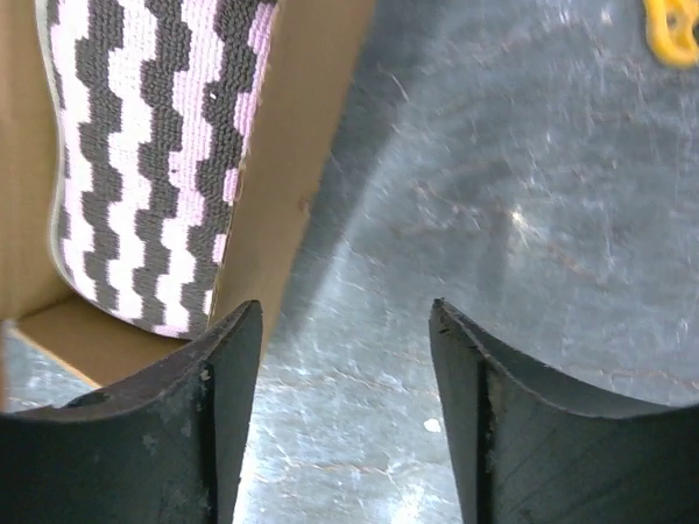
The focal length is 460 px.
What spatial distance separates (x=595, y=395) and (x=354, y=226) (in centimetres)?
13.1

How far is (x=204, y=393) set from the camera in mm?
92

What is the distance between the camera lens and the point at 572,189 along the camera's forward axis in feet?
0.570

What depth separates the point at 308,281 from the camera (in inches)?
8.17

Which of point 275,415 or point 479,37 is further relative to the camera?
point 275,415

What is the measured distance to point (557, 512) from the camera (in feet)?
0.218

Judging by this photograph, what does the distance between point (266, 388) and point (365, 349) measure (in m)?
0.056

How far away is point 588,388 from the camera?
0.082m

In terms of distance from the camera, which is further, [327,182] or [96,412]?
[327,182]

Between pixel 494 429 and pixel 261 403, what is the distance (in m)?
0.163

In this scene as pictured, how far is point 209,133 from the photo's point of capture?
0.145m

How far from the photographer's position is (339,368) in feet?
0.706

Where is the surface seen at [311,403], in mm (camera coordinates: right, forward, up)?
(-19, 223, -69)

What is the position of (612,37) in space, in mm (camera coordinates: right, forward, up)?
(93, 159, 80)

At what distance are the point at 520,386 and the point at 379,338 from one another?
0.127m

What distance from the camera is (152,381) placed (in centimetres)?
8.6

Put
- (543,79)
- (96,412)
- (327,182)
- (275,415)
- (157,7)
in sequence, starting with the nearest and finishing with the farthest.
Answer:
(96,412) < (157,7) < (543,79) < (327,182) < (275,415)

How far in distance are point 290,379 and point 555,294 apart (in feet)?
0.415

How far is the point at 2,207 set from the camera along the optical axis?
163 millimetres

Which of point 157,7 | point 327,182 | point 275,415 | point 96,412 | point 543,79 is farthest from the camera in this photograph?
point 275,415

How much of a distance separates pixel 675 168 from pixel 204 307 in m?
0.185

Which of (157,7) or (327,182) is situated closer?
(157,7)

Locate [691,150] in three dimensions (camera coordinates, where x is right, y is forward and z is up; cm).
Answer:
(12.4, 16.2, 4.0)
